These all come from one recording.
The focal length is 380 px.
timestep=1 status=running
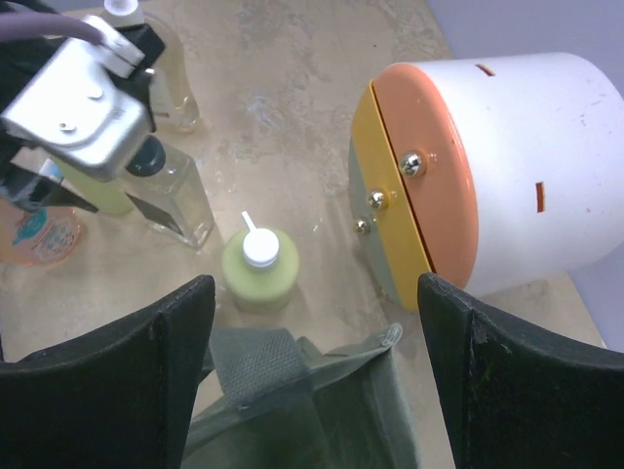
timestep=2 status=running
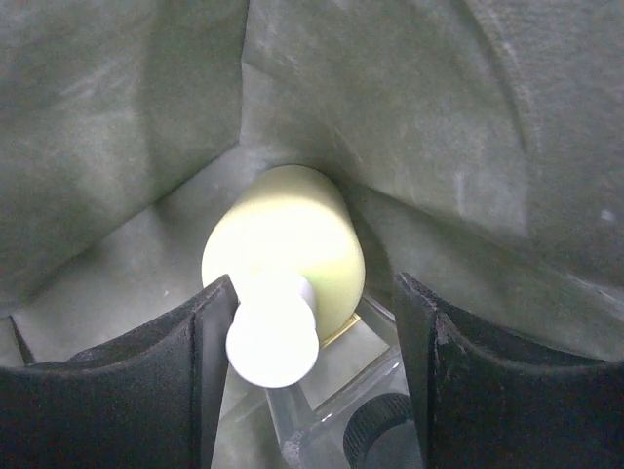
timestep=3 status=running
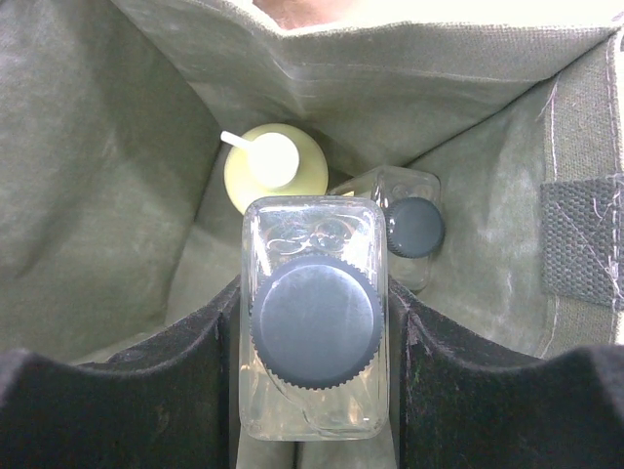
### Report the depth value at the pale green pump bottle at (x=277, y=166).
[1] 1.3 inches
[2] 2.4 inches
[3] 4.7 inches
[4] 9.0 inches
4

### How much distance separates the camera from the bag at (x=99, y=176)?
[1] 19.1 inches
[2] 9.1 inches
2

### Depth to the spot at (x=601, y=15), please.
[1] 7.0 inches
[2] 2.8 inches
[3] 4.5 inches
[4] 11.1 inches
3

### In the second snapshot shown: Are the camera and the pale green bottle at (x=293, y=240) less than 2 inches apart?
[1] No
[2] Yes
1

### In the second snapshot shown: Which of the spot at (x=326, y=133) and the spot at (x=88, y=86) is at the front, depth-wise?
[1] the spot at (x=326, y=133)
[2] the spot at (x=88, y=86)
2

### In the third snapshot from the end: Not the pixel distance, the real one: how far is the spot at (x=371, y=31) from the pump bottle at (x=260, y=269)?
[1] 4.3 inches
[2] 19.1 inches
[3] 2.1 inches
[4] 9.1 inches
2

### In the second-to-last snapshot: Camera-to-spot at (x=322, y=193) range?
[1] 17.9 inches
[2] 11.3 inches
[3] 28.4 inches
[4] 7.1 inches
4

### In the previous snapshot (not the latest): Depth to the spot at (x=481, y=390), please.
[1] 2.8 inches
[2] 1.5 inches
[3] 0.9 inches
1

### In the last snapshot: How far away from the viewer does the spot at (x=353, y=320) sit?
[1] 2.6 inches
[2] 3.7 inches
2

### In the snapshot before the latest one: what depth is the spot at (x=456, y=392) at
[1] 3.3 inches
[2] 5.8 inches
1

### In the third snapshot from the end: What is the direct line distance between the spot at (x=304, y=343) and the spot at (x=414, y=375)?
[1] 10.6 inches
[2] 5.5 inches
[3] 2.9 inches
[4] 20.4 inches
2

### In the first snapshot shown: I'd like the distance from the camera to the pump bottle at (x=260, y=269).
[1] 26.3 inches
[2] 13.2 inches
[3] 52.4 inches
2

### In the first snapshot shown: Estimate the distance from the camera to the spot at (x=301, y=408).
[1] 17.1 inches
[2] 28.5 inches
1

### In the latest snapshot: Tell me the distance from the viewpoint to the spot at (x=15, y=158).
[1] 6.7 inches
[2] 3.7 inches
1

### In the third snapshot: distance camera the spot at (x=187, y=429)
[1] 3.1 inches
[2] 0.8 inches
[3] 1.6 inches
1

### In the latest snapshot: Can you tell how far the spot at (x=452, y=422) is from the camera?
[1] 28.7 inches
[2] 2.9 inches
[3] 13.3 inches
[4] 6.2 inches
2

